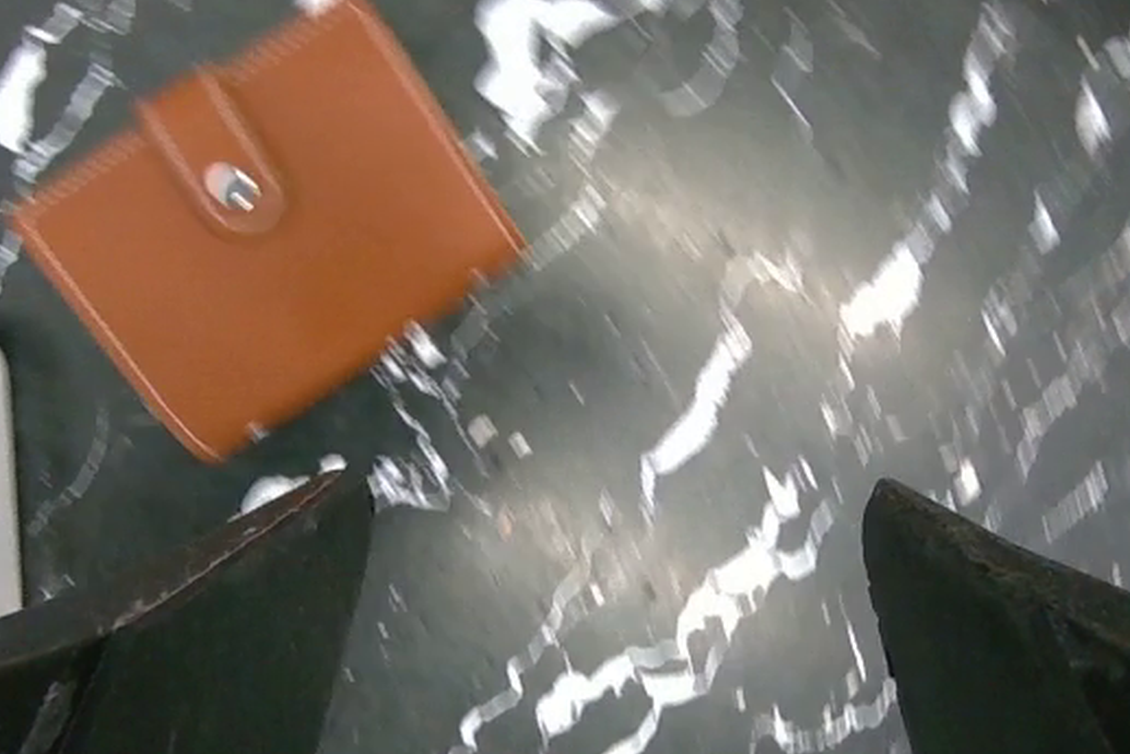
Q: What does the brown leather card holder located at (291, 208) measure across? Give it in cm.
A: 10.6 cm.
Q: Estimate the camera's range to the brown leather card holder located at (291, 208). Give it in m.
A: 0.214 m.
